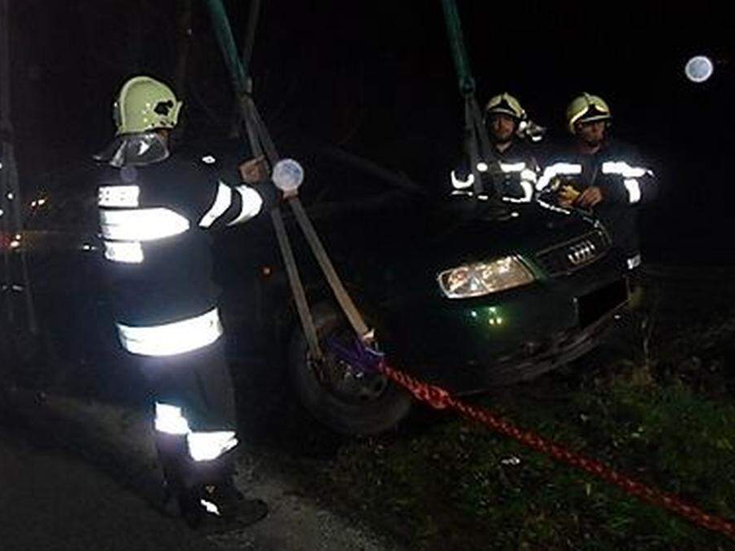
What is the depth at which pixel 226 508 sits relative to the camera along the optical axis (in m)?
4.50

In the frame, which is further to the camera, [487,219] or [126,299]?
[487,219]

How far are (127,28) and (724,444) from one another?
10.1 metres

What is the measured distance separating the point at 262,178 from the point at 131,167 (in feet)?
2.05

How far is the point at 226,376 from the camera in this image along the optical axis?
4.50m

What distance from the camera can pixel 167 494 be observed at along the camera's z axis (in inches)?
184

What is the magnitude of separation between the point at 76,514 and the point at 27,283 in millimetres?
2523

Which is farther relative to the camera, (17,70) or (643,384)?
(17,70)

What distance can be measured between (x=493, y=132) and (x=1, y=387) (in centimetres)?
364

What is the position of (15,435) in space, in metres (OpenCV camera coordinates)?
(-2.00, 0.91, 5.85)

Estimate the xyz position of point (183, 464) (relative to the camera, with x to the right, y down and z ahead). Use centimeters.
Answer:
(-81, 83, 452)

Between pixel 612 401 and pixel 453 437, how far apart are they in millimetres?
815

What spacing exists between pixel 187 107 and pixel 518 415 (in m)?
8.14

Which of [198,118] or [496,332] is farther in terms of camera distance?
[198,118]

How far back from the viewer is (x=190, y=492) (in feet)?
14.7

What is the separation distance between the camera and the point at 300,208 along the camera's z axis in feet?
16.0

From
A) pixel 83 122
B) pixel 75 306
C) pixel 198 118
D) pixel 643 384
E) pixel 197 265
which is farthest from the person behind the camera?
pixel 83 122

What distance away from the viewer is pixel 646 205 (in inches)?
391

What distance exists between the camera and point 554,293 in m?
4.98

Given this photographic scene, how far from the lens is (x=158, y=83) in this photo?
433 centimetres

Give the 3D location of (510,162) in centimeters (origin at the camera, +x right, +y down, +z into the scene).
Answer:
(90, -71, 648)

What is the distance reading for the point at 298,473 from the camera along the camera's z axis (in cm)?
500

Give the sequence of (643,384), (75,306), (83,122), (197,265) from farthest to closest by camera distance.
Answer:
1. (83,122)
2. (75,306)
3. (643,384)
4. (197,265)
